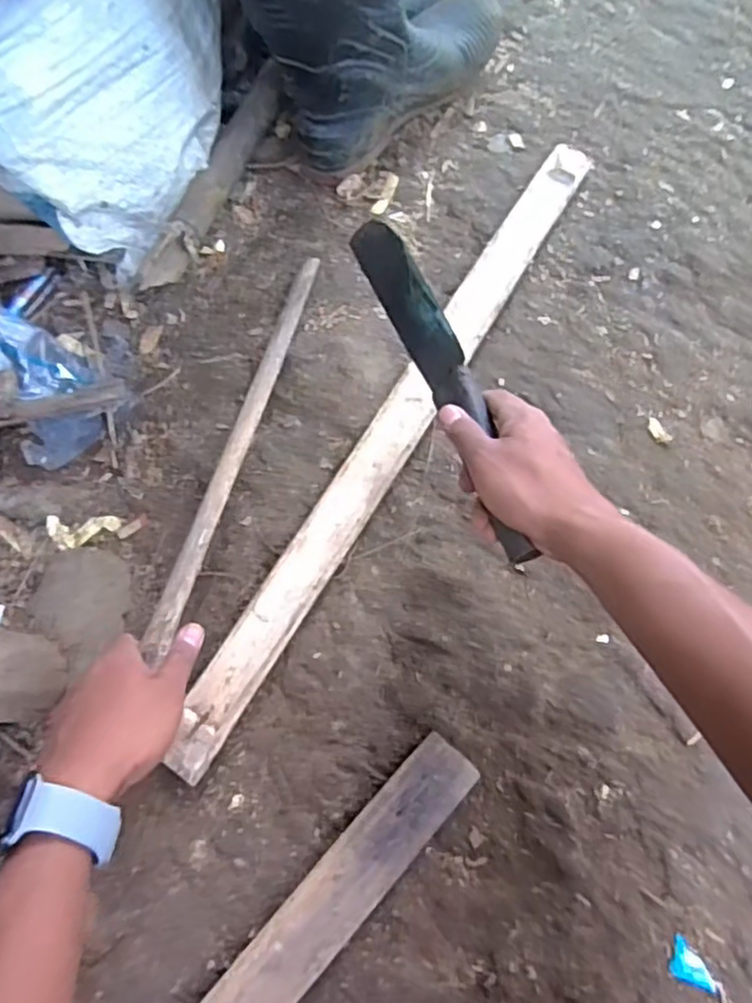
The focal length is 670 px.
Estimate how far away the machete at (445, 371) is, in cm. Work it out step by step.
Endpoints: (367, 222), (538, 559)
Real size ≈ 29.2 cm
Size in the image = √((538 - 367)² + (559 - 222)²) = 378 px
Depth = focal length · real size / size in the image = 670 · 29.2 / 378 = 51.8 cm
